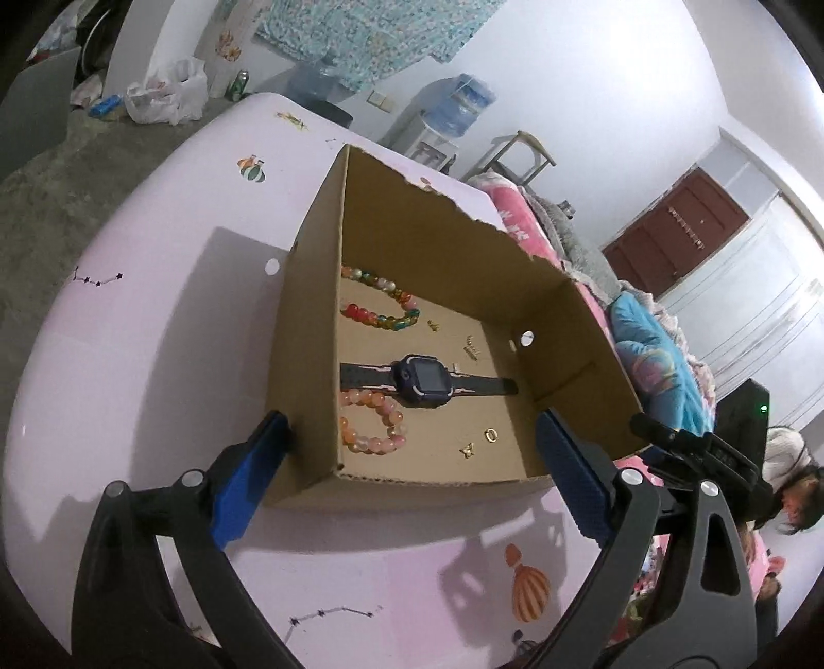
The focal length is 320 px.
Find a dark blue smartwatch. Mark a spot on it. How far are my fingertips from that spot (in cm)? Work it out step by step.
Where the fingertips would meet: at (413, 410), depth ≈ 13.1 cm
Dark blue smartwatch: at (418, 380), depth ≈ 24.7 cm
Ahead = object depth - fingertip depth = 24.7 - 13.1 = 11.6 cm
Right of the fingertips ≈ 0.4 cm
Down from the fingertips ≈ 0.6 cm
Total distance = sqrt(ahead^2 + right^2 + down^2) = sqrt(11.6^2 + 0.4^2 + 0.6^2) = 11.6 cm
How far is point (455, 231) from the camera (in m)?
0.277
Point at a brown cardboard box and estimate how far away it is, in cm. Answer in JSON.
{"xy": [470, 277], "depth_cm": 32.5}
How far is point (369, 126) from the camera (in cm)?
165.2
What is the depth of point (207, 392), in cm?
16.0
